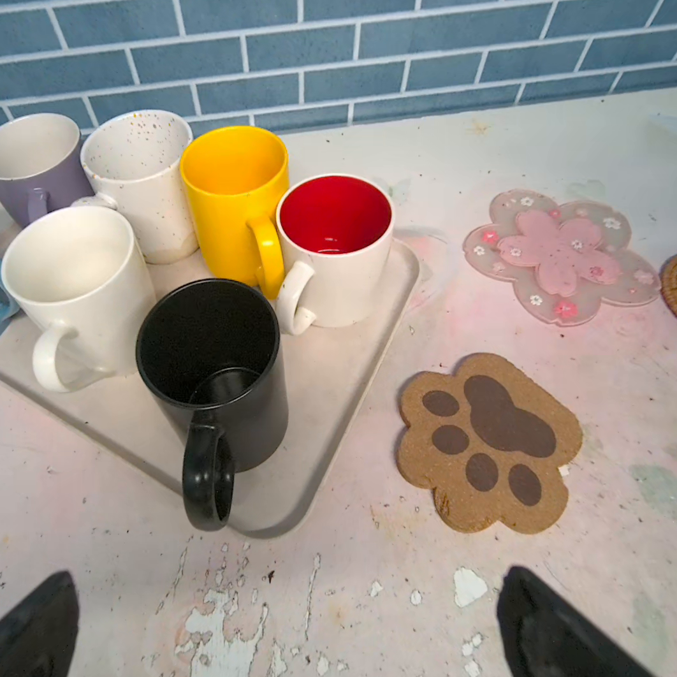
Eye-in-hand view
Swiping the black mug toward the gripper: left or right, from the camera's view?
Right
Suppose the image were accidentally flipped left-to-right. On which side of centre would the black mug then be, left or right?
Right
